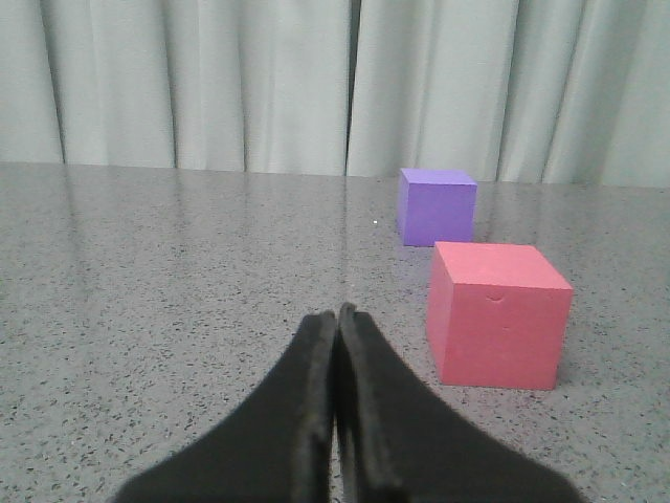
Which is the more faraway one, the purple cube near (436, 205) or the pinkish-red cube near (497, 313)? -> The purple cube
Can I get the width of the pinkish-red cube near (497, 313)? Round it. -> 8 centimeters
What is the true 3D distance from the pinkish-red cube near (497, 313) to the purple cube near (436, 205)? Round it. -> 21 centimeters
